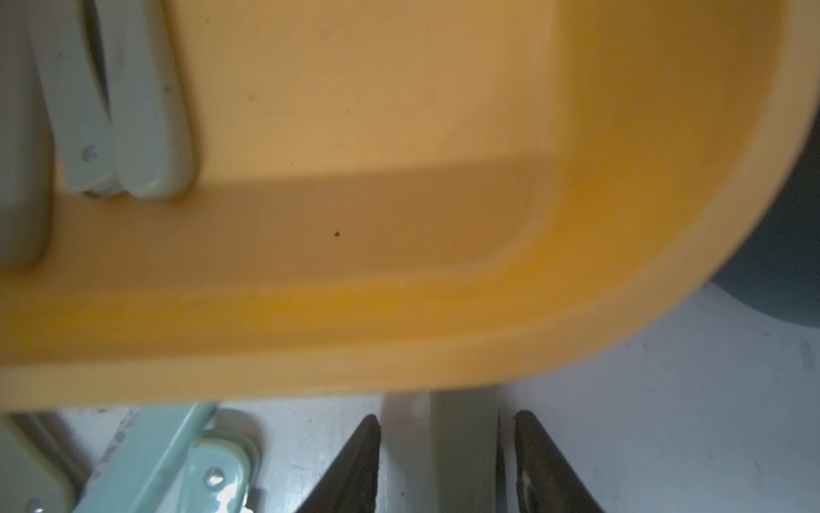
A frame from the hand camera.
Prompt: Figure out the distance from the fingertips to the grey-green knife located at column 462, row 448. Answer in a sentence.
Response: Distance is 11 millimetres.

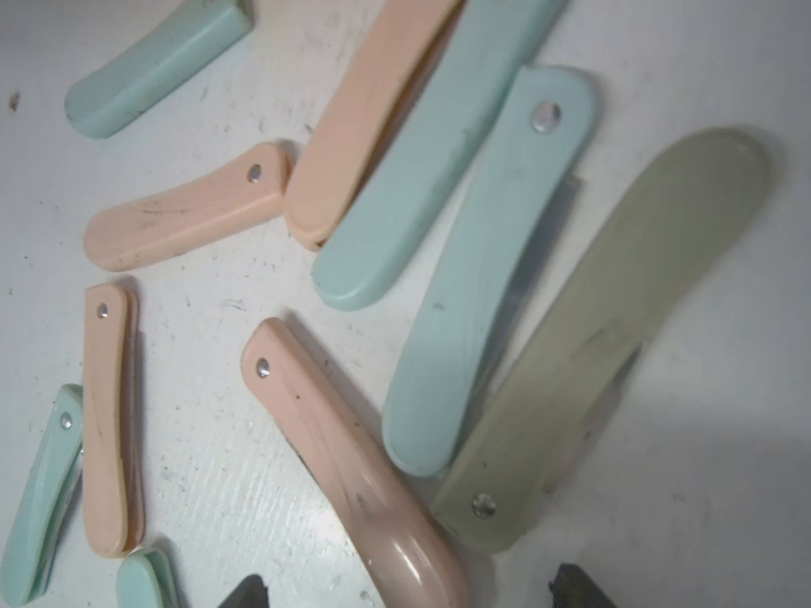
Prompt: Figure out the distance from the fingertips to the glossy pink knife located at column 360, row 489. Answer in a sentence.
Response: Distance is 23 millimetres.

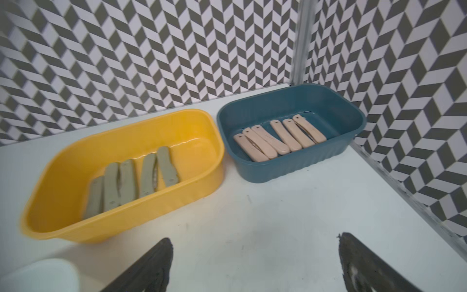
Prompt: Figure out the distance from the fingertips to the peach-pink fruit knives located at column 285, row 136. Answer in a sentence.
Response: Distance is 263 millimetres.

